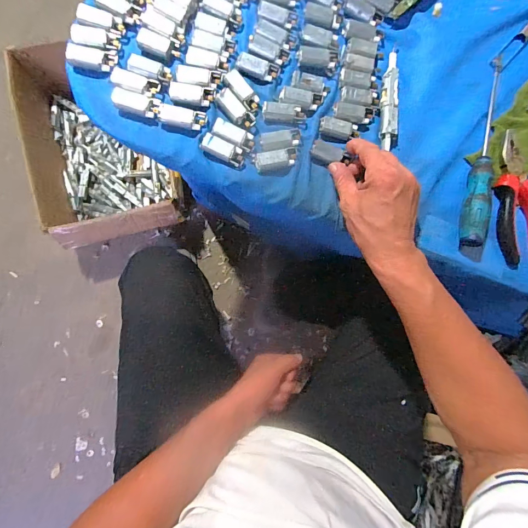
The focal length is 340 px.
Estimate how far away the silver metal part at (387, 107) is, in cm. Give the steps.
Edges: (390, 52), (389, 151)
Physical size ≈ 11.6 cm
Size in the image = √((390 − 389)² + (151 − 52)²) = 99 px
Depth = focal length × physical size / size in the image = 340 × 11.6 / 99 = 39.8 cm
